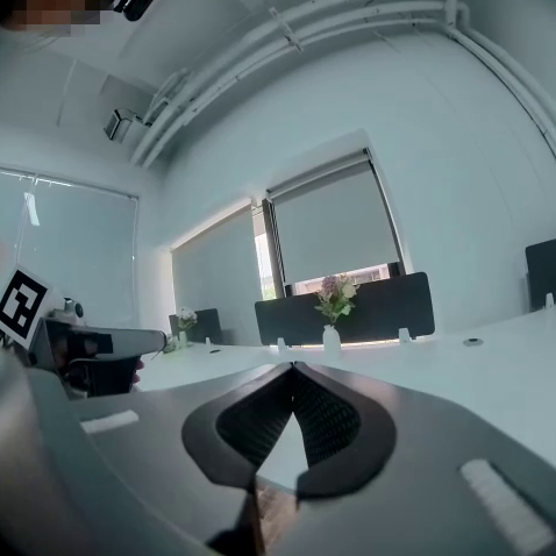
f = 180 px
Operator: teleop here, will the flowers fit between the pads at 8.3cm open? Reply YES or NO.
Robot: NO
